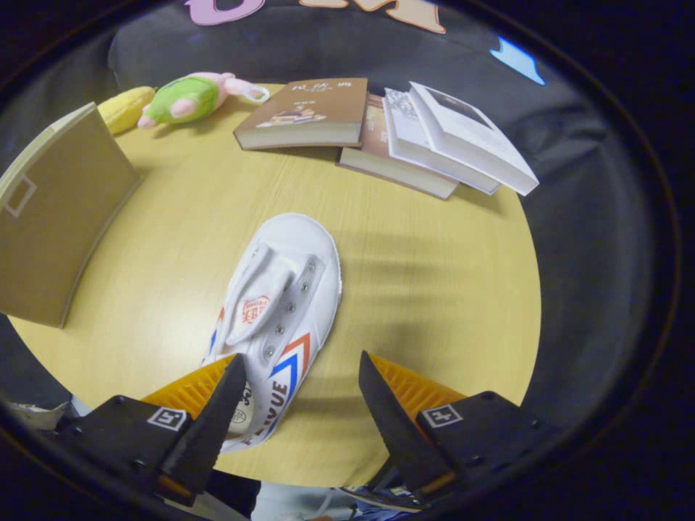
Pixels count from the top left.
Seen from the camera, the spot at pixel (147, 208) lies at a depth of 22.5 cm.
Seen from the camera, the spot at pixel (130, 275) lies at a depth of 18.9 cm.
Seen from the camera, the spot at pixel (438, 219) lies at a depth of 29.2 cm.
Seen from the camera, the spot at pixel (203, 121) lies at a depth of 29.7 cm.
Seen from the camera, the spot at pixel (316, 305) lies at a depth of 18.4 cm.
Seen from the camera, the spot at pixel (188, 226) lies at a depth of 22.9 cm.
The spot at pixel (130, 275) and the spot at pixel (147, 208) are 10.9 cm apart.
